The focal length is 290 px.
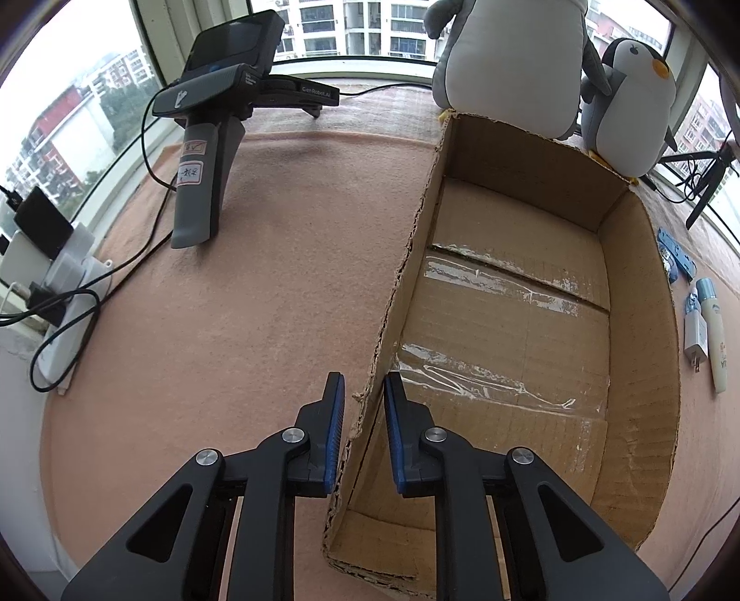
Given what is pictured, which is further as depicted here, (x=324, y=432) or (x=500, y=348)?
(x=500, y=348)

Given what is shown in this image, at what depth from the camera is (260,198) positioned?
20.5 centimetres

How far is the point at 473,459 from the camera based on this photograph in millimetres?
65

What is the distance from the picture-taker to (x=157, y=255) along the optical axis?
0.189 meters

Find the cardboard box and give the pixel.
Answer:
(643, 323)

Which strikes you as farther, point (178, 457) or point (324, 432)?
point (178, 457)

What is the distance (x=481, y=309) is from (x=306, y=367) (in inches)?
4.27

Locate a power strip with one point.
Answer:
(64, 351)

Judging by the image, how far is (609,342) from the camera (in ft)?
0.488

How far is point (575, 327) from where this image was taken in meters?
0.156

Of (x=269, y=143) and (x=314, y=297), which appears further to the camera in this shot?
(x=269, y=143)

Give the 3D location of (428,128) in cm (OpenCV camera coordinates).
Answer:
(6.1, -17.3, 23.5)

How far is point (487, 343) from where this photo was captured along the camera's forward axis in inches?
6.08

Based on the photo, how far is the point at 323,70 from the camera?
0.293m

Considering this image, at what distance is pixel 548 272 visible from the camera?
0.566 feet

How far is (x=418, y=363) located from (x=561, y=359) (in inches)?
3.78

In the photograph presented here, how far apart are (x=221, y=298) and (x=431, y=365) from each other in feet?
0.454

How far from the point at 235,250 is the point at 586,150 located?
1.298 ft

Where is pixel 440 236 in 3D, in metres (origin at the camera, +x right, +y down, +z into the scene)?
(0.050, -0.046, 0.184)
